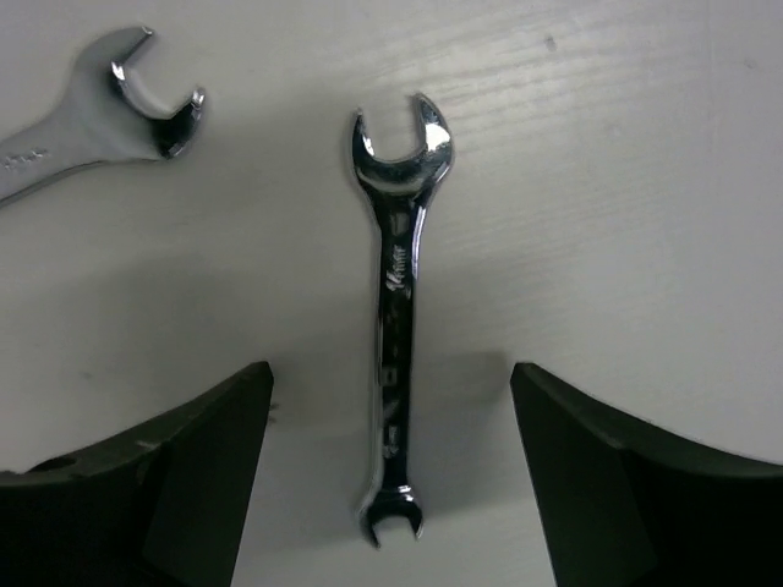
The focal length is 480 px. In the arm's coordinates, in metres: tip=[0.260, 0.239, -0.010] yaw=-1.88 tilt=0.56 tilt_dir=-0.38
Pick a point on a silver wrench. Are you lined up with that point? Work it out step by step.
Silver wrench: pixel (400, 186)
Where the gripper would land: (390, 369)
Offset right in the image ≈ 0.003 m
Offset up in the image ≈ 0.056 m
Image right, in the arm's axes = (cos(yaw), sin(yaw)) = (cos(-1.88), sin(-1.88)) = (-0.304, -0.953)
Image up, in the arm's axes = (-sin(yaw), cos(yaw)) = (0.953, -0.304)
Move = offset right · image right + offset up · image up = 0.003 · (-0.304, -0.953) + 0.056 · (0.953, -0.304) = (0.052, -0.020) m
Target = tip + move = (0.260, 0.239) + (0.052, -0.020) = (0.312, 0.219) m
Distance to move = √(0.052² + (-0.020)²) = 0.056 m
Lined up (within 0.02 m)? 0.056 ≥ 0.02, so no
